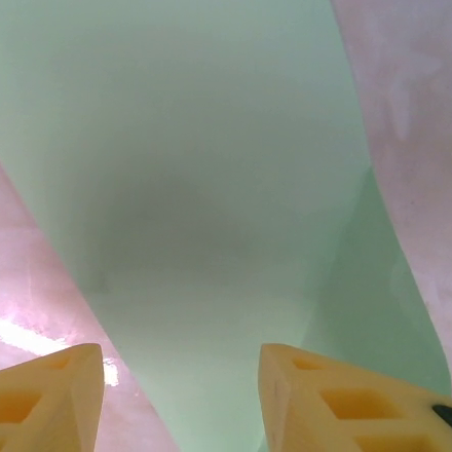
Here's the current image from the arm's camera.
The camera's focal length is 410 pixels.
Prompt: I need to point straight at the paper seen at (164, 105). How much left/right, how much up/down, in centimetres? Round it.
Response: left: 0 centimeters, up: 5 centimeters

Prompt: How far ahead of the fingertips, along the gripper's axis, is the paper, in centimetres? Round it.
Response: ~4 centimeters

